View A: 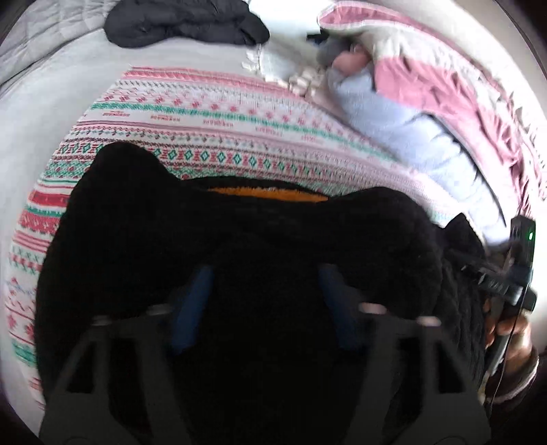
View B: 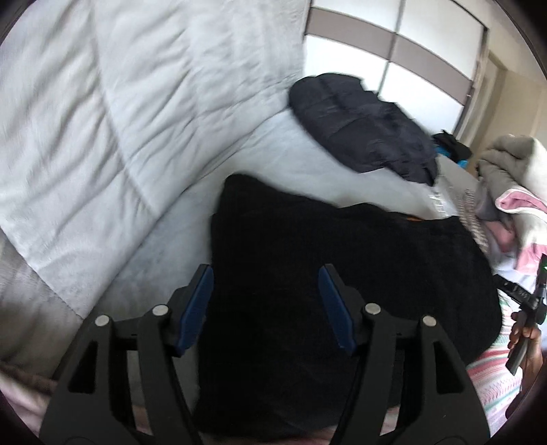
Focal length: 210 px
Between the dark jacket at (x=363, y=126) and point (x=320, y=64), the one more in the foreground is the dark jacket at (x=363, y=126).
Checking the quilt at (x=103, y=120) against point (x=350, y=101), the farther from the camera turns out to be point (x=350, y=101).
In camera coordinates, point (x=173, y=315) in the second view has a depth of 6.9 cm.
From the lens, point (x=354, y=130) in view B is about 46.5 cm away.
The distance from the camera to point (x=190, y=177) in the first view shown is 19.9 cm.
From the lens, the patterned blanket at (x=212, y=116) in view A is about 25.6 cm away.
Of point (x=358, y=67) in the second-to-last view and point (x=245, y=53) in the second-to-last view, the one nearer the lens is point (x=358, y=67) in the second-to-last view.
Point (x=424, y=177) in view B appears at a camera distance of 52.1 cm.
